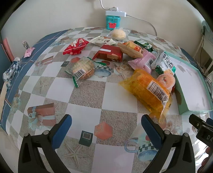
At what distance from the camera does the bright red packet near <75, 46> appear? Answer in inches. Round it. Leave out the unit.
8

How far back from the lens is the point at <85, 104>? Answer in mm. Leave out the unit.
148

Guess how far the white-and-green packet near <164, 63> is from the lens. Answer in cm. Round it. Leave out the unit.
15

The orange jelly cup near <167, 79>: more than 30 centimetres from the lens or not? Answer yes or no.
no

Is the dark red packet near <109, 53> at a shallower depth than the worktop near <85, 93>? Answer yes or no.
no

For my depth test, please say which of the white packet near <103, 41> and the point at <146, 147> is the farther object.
white packet near <103, 41>

